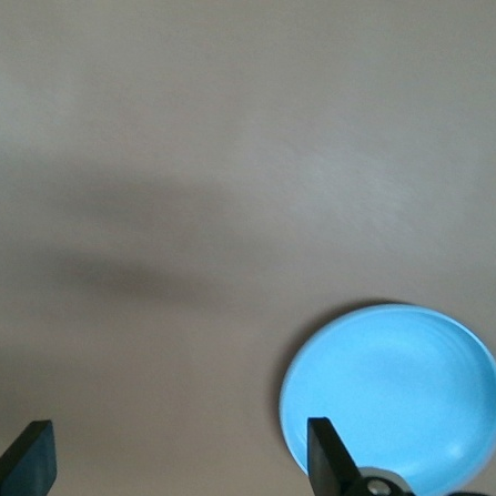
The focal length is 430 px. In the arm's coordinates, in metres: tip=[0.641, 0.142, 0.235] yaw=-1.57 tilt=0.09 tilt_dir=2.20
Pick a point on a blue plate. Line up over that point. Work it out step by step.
Blue plate: pixel (408, 385)
Spot straight below the gripper: (215, 289)
Error right in the picture ≈ 0.181 m
Error up in the picture ≈ -0.091 m
Picture right, in the arm's axes = (cos(yaw), sin(yaw)) = (cos(-1.57), sin(-1.57)) = (0.001, -1.000)
Picture up, in the arm's axes = (-sin(yaw), cos(yaw)) = (1.000, 0.001)
Move = error right * picture right + error up * picture up = 0.181 * (0.001, -1.000) + (-0.091) * (1.000, 0.001) = (-0.091, -0.181) m
Goal = tip + move = (0.641, 0.142) + (-0.091, -0.181) = (0.550, -0.039) m
Length of the move = sqrt((-0.091)^2 + (-0.181)^2) = 0.203 m
Lined up before moving (within 0.02 m)? 0.203 >= 0.02, so no
